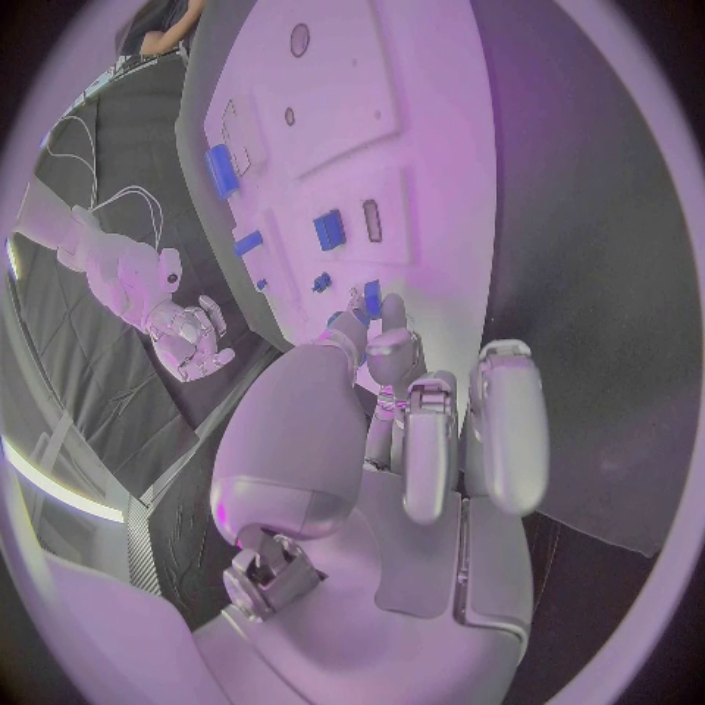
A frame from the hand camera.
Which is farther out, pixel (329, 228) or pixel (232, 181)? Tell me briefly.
The farther one is pixel (232, 181).
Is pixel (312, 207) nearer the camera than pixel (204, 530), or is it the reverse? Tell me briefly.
Pixel (312, 207), it seems.
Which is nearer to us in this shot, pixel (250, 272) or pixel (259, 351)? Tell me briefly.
Pixel (250, 272) is closest.
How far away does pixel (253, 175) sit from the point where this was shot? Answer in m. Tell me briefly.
About 0.192 meters.
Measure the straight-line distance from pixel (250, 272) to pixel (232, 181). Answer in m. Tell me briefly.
Around 0.136 meters.
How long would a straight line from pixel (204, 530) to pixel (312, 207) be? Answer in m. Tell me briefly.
About 1.089 meters apart.
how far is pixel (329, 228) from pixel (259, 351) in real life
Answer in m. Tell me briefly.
Close to 1.306 meters.
